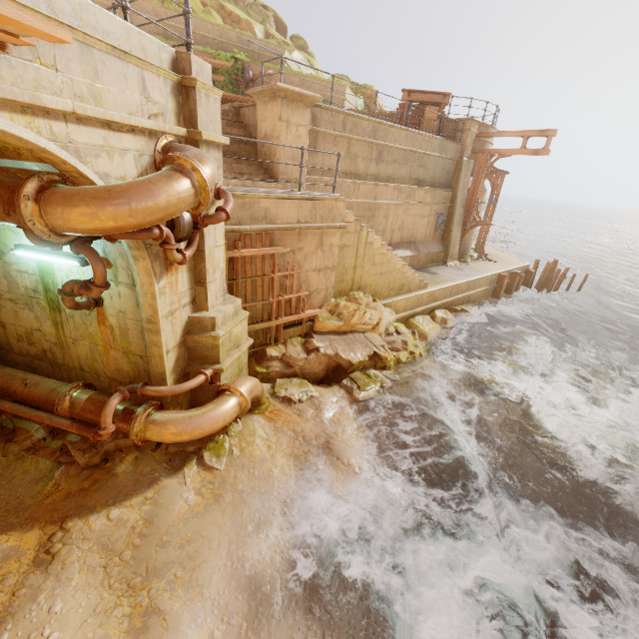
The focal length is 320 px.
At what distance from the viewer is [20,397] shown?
5762 millimetres

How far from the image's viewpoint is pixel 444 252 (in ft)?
57.5

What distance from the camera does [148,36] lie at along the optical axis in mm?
4082

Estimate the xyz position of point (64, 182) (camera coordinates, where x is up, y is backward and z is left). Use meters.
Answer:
(1.56, -3.62, 2.89)

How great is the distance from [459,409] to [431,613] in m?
5.12

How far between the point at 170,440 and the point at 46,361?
10.9ft

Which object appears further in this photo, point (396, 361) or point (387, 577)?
point (396, 361)

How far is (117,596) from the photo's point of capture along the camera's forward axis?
409 centimetres

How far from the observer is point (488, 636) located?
15.5 ft

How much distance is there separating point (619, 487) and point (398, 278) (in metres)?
7.92

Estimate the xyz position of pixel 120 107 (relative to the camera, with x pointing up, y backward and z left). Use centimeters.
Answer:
(251, -379, 236)

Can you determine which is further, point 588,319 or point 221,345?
point 588,319

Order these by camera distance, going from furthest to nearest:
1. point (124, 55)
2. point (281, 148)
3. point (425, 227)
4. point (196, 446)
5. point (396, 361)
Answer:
point (425, 227) → point (396, 361) → point (281, 148) → point (196, 446) → point (124, 55)

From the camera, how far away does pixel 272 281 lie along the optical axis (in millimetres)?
7848

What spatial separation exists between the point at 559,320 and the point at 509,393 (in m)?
11.5

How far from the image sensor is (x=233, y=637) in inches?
157

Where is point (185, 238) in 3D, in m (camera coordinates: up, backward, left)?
(1.25, -4.92, 2.07)

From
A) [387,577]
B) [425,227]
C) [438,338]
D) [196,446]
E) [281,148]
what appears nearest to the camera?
[387,577]

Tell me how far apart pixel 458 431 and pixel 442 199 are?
12307 millimetres

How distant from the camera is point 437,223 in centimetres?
1656

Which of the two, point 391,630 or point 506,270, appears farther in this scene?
point 506,270

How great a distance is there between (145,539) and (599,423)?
37.6 feet

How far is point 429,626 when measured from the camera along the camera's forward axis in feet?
15.5
